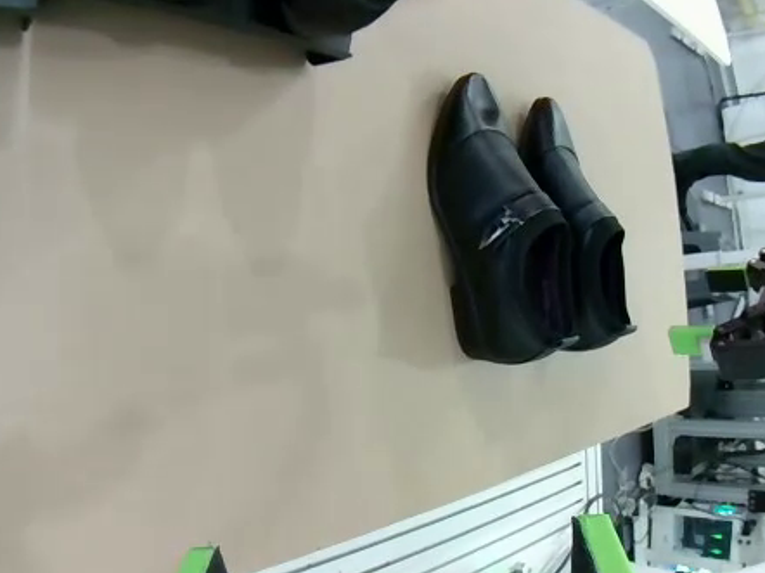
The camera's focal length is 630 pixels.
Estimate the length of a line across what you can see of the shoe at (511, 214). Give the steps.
Physical size ≈ 10.5 cm
Edges: (439, 230), (555, 206)
Size in the image = sqrt((555 - 439)^2 + (230 - 206)^2) = 118 px
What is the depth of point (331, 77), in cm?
47.6
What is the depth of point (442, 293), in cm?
56.1
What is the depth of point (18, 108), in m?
0.319
